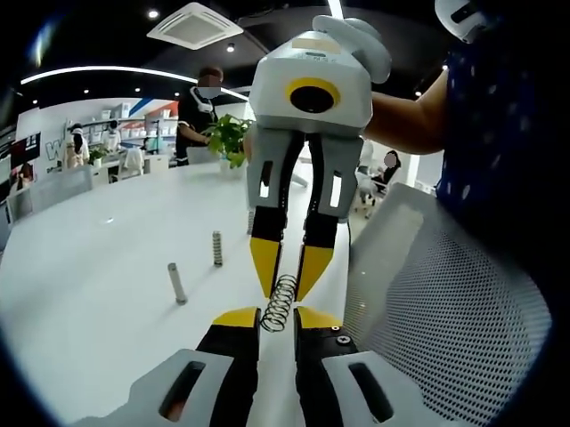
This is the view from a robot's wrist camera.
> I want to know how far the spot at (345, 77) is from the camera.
~6.9 cm
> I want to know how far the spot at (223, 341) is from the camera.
~6.7 cm
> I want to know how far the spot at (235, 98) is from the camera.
~477.4 cm
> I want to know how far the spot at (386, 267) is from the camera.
~24.6 cm
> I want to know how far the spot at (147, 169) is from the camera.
~231.3 cm
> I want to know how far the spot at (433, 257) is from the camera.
~16.8 cm
